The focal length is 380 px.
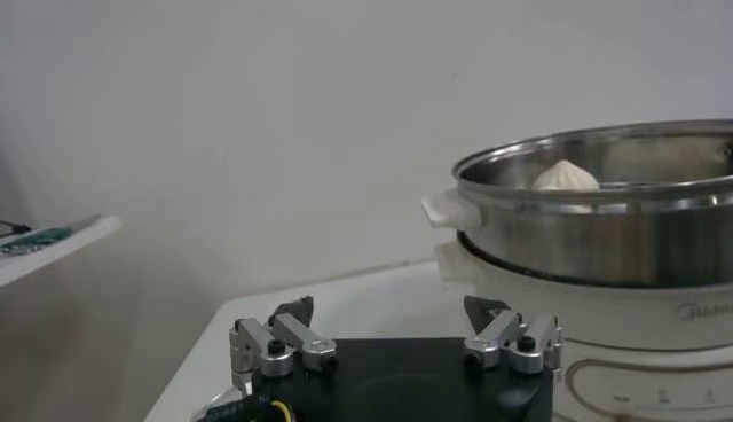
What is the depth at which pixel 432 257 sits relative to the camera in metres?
0.726

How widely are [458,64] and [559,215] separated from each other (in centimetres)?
43.5

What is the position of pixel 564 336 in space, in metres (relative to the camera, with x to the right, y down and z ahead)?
(0.159, 0.100, 0.307)

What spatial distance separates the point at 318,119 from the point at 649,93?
0.581 m

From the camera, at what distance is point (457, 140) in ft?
2.184

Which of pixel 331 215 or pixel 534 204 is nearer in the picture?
pixel 534 204

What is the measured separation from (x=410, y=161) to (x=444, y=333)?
1.005 ft

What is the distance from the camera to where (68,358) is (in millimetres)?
747

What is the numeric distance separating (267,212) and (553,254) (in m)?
0.520

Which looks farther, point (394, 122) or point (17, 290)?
point (17, 290)

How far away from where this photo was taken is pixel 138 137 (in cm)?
63.9

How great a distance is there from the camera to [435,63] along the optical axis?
62.7 centimetres

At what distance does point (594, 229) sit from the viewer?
26.2 cm

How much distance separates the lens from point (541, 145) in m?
0.485

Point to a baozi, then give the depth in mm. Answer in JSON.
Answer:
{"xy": [565, 176], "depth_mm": 427}

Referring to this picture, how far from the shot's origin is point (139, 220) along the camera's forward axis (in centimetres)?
68.0

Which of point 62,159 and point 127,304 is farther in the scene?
point 127,304

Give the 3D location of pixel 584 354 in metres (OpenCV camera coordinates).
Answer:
(0.173, 0.113, 0.300)
